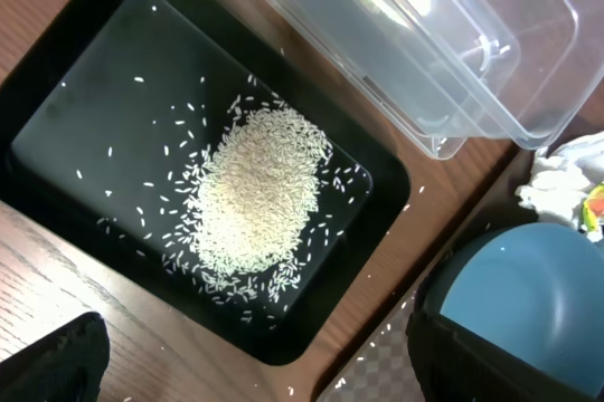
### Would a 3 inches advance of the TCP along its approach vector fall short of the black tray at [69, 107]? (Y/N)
Y

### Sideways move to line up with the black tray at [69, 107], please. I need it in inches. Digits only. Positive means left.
5

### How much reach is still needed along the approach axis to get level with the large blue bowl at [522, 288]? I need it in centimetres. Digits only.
22

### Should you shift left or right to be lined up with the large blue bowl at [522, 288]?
right

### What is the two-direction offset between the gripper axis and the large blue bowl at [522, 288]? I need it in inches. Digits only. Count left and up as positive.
-11, -6

